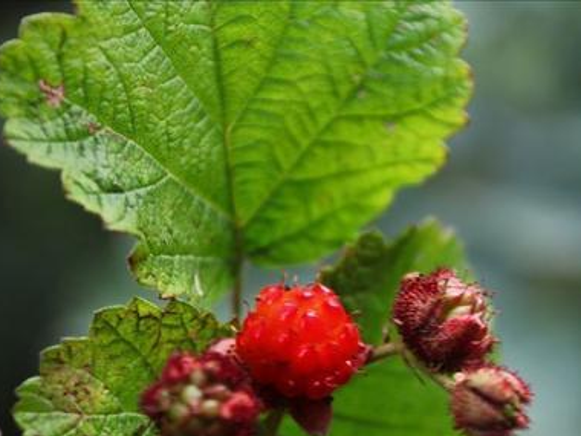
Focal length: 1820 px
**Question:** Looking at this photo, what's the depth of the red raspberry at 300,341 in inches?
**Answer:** 7.2

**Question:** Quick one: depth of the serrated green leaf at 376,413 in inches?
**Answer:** 8.6

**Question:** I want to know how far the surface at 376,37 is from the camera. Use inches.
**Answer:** 8.0

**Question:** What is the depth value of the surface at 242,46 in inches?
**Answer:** 7.9

